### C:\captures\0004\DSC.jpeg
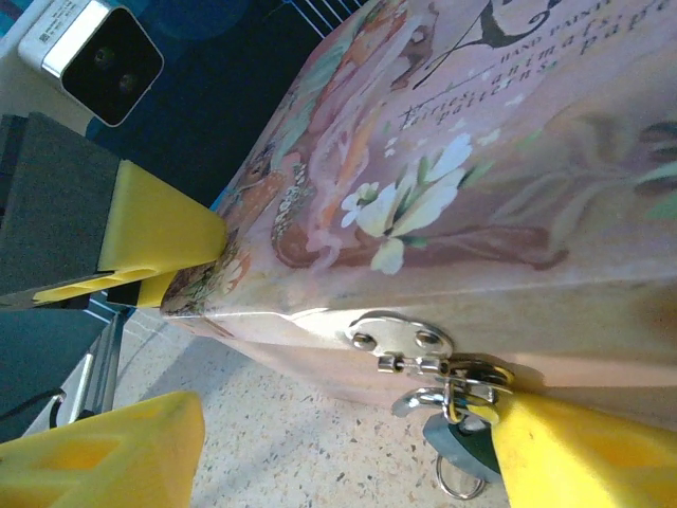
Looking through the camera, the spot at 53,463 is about 6.7 cm away.
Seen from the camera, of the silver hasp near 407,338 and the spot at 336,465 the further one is the spot at 336,465.
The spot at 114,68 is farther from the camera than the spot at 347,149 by 6.2 cm.
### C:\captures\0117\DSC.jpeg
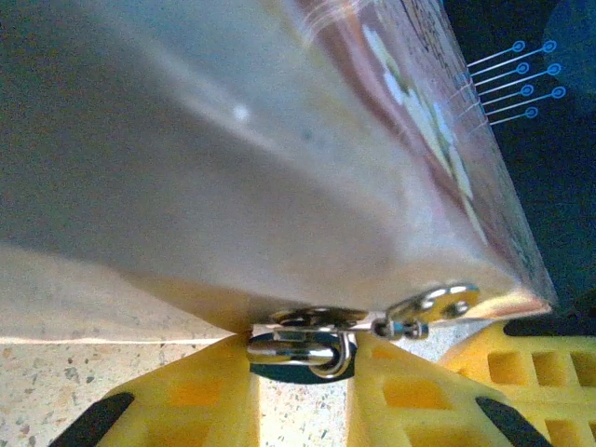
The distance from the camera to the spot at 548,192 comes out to 57.4 cm.
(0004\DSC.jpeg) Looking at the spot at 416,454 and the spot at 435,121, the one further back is the spot at 416,454.
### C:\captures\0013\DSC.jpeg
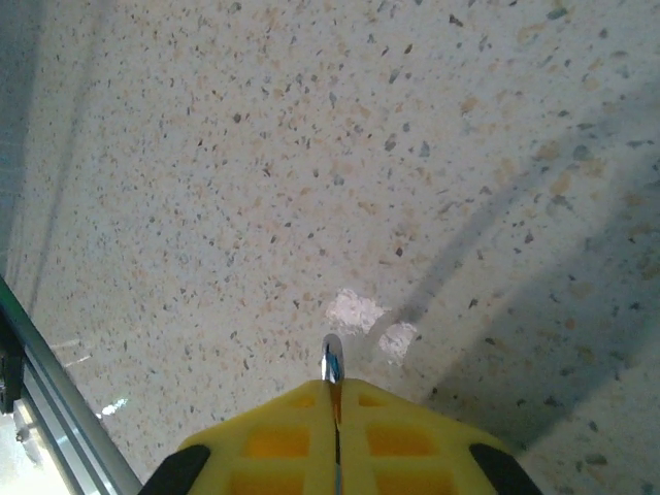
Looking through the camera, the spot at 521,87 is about 8.2 cm away.
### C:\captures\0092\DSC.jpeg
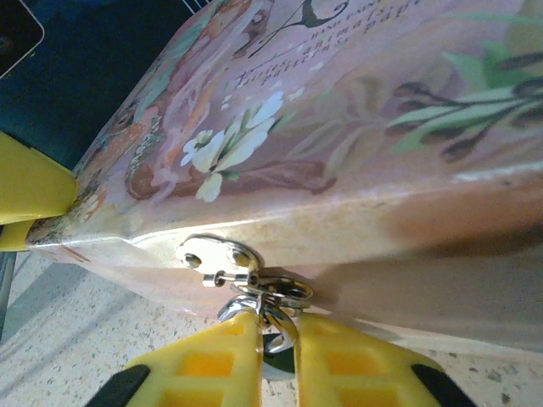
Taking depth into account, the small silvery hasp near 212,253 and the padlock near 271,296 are 2.1 cm apart.
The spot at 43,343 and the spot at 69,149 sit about 44.8 cm from each other.
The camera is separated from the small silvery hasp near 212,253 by 7.1 cm.
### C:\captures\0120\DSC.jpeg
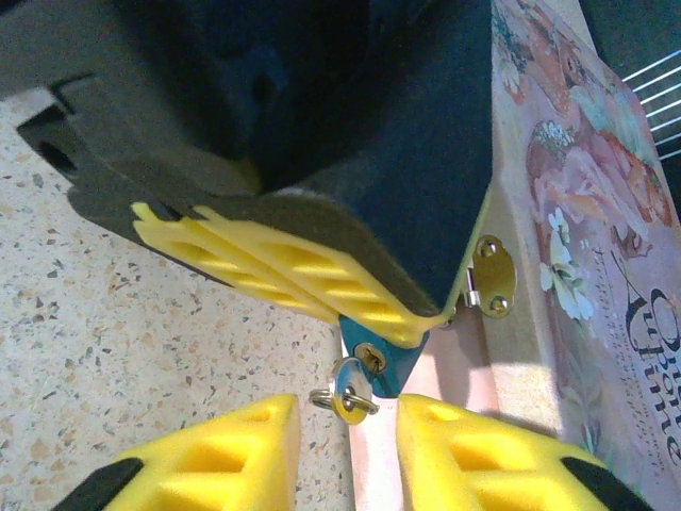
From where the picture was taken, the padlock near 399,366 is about 10.0 cm away.
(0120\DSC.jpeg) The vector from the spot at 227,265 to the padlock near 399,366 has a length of 5.1 cm.
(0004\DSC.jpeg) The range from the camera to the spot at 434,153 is 8.4 cm.
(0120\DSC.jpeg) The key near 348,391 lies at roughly 9.2 cm from the camera.
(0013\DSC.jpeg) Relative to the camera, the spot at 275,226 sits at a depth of 13.0 cm.
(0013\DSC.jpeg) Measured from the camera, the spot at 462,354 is 9.4 cm away.
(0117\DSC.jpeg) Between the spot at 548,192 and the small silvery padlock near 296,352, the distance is 64.3 cm.
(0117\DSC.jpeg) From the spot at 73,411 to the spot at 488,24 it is 75.1 cm.
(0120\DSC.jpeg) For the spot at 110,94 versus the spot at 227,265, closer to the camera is the spot at 110,94.
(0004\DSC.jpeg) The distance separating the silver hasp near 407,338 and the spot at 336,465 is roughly 11.6 cm.
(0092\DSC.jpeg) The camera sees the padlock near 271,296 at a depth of 8.2 cm.
